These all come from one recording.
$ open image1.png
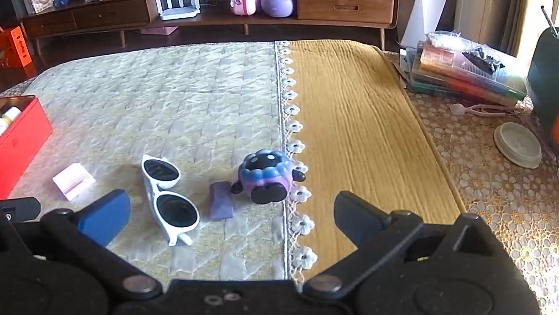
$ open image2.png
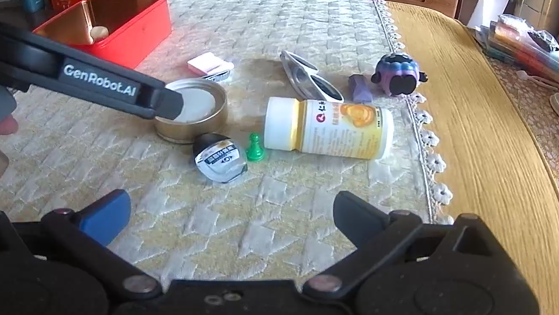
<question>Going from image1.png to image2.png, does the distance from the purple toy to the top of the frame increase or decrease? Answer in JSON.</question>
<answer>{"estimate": "decrease"}</answer>
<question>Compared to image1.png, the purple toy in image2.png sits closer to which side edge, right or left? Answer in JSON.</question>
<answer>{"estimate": "right"}</answer>
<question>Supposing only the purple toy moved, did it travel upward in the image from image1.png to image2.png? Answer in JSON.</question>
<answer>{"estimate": "yes"}</answer>
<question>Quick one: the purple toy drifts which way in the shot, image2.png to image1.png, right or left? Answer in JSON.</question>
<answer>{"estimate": "left"}</answer>
